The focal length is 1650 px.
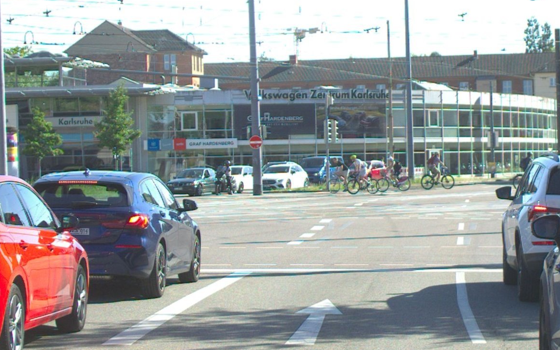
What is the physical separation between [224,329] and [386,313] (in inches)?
94.8

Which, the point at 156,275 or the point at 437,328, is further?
the point at 156,275

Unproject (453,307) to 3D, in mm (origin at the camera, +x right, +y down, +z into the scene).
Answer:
(1843, 1403, 17516)

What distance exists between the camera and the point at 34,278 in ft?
40.9

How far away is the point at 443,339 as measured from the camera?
1440 centimetres

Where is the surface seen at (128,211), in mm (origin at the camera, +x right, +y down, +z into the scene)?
(-1683, 408, 18300)

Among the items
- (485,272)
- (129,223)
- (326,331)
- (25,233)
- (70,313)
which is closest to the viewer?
(25,233)

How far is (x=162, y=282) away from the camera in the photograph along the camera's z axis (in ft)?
61.2

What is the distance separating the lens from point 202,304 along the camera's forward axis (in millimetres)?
17839

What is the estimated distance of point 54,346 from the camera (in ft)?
45.6

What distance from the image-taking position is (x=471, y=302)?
18238 millimetres

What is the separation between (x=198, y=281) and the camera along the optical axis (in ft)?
69.8

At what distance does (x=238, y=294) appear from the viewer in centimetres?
1930

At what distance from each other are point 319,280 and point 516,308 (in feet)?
15.8

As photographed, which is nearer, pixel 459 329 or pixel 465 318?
pixel 459 329

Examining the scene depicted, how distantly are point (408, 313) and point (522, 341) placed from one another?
2.83 m

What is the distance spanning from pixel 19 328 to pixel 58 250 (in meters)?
1.50

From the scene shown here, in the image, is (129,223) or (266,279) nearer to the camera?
(129,223)

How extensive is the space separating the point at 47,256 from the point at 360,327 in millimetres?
3781

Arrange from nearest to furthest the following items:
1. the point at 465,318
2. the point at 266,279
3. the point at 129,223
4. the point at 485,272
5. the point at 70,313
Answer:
the point at 70,313 < the point at 465,318 < the point at 129,223 < the point at 266,279 < the point at 485,272

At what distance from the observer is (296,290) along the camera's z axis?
20143 mm

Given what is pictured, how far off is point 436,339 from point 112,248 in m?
5.08

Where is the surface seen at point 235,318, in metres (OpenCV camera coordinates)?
(-0.44, 1.40, 16.28)
